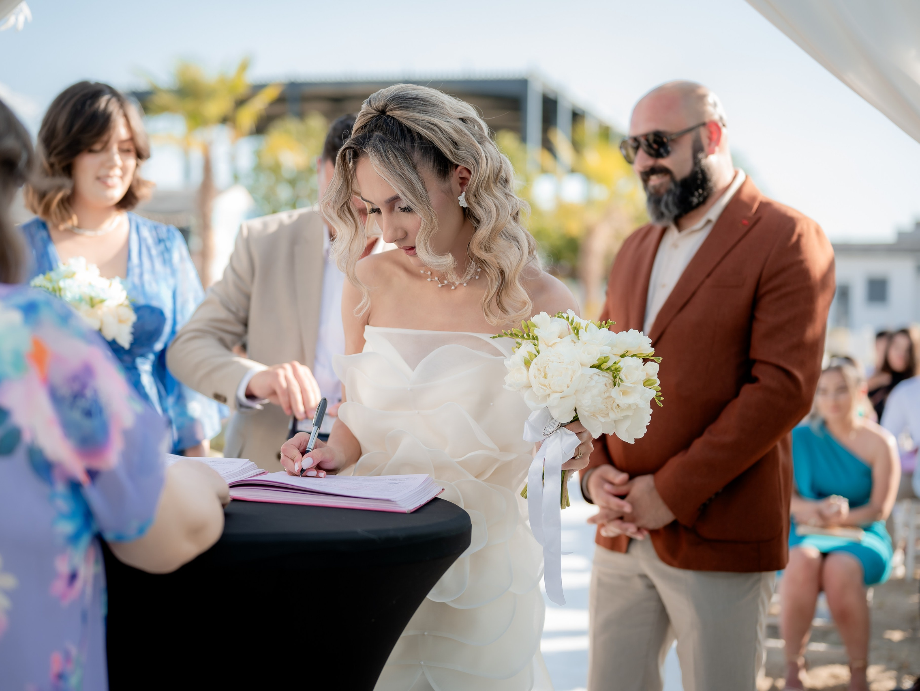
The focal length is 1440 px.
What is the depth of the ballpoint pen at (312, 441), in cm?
223.0
